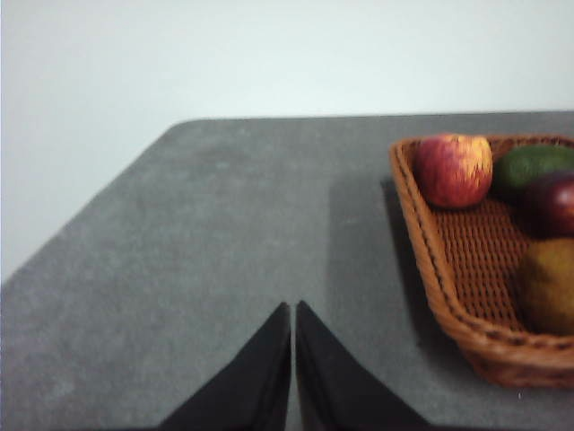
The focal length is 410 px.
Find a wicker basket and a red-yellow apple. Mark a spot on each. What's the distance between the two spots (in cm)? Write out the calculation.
Wicker basket: pixel (469, 250), depth ≈ 34.4 cm
Red-yellow apple: pixel (453, 163), depth ≈ 36.4 cm
Gap across the image ≈ 7.6 cm
Depth gap = 36.4 − 34.4 = 2.0 cm
Straight-line distance = √(gap across the image² + depth gap²) = √(7.6² + 2.0²) = 7.9 cm
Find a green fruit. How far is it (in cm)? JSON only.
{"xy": [529, 162], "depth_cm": 37.5}
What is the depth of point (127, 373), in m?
0.261
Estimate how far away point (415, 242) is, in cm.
27.3
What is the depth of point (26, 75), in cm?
69.6
